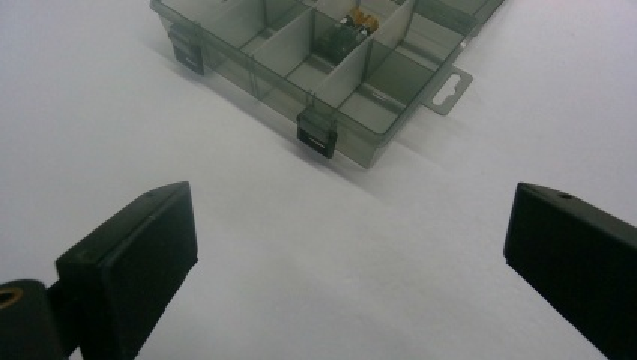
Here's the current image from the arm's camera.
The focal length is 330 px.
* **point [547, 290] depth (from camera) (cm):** 8
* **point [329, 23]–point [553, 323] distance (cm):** 23
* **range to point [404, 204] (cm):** 20
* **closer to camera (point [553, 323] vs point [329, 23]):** point [553, 323]
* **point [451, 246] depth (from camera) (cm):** 19
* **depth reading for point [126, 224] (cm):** 7
